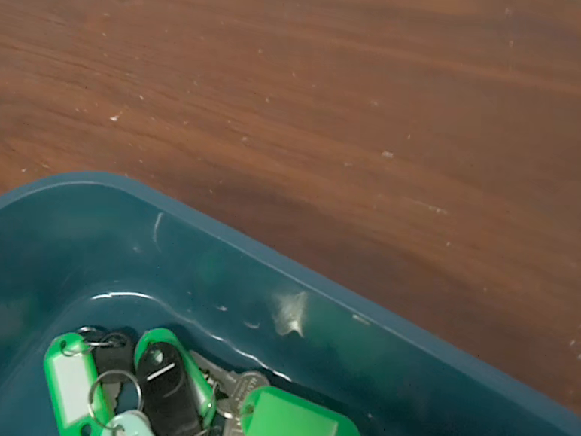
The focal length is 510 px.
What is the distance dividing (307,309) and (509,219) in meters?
0.14

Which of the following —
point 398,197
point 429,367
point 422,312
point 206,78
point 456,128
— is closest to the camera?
point 429,367

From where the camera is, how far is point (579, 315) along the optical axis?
9.16 inches

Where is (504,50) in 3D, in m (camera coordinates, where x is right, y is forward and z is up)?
(0.123, 0.331, 0.088)

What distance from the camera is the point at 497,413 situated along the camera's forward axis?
15.2 cm

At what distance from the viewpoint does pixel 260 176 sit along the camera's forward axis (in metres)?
0.28

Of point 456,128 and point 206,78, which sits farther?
point 206,78

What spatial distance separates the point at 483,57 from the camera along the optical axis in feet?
1.08

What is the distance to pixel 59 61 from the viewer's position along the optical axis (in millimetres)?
339

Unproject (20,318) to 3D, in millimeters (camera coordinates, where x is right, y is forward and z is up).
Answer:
(-117, 205, -40)

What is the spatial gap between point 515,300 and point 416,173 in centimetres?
7.8

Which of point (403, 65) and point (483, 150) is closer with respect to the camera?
point (483, 150)

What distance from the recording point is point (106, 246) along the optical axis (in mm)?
218

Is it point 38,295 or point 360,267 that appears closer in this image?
point 38,295

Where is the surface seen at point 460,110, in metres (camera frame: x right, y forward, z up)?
(0.092, 0.304, 0.053)

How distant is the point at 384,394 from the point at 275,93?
7.51 inches

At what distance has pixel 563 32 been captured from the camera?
0.34 meters

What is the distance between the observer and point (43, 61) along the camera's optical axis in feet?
1.12

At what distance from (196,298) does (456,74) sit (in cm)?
20.3

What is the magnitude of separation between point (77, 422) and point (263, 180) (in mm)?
148

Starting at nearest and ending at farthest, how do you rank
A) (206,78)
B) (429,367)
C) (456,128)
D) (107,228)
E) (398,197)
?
(429,367) → (107,228) → (398,197) → (456,128) → (206,78)

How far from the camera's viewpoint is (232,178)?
280mm

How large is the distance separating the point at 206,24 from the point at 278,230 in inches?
6.47
